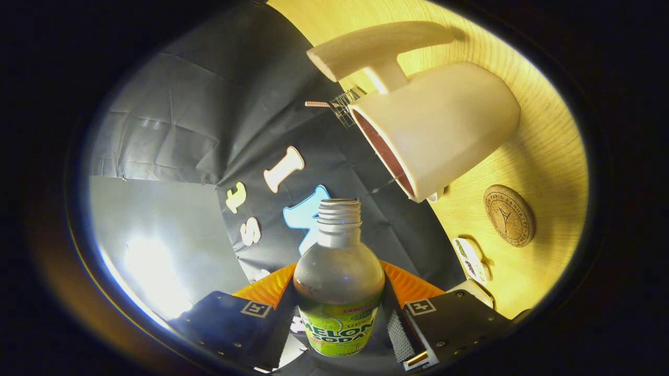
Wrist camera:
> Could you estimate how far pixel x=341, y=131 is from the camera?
0.744 m.
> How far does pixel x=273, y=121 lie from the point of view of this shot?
0.875 m.
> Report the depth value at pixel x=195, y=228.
1.061 m.
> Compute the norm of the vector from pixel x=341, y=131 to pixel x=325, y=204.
0.728 m.
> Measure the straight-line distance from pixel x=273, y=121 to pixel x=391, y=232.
0.923 m.
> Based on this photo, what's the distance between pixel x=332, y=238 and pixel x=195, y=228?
1.598 m.
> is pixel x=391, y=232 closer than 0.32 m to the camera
No.
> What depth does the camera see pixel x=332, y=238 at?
0.099 m.
